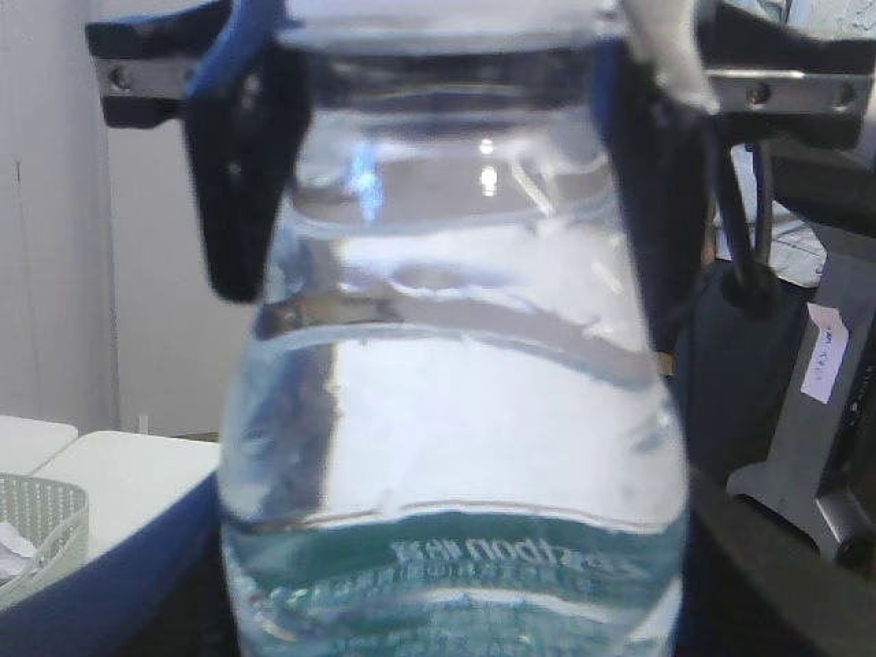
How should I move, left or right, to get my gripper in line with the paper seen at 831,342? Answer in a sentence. In the photo, the paper seen at 831,342 is found to the right of the gripper.
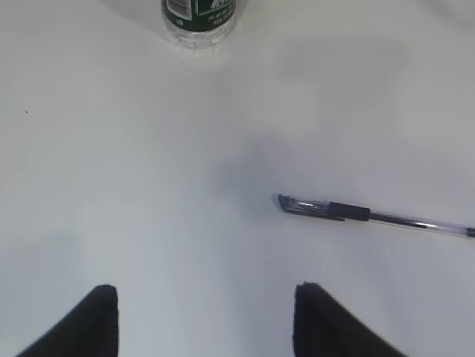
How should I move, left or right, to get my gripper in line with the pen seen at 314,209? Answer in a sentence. In the photo, the pen seen at 314,209 is found to the right of the gripper.
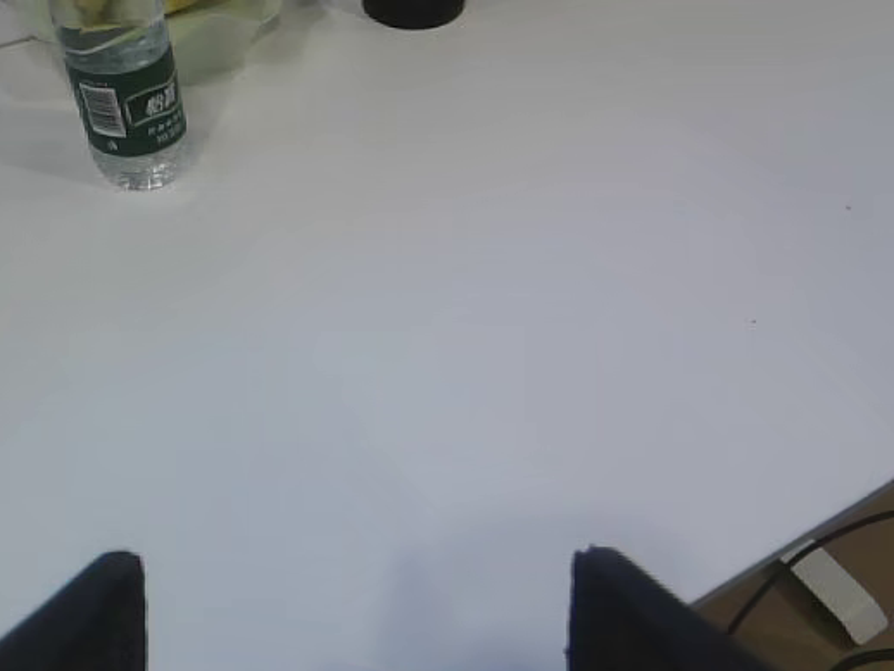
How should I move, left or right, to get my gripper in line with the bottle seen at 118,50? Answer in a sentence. In the photo, the bottle seen at 118,50 is found to the left of the gripper.
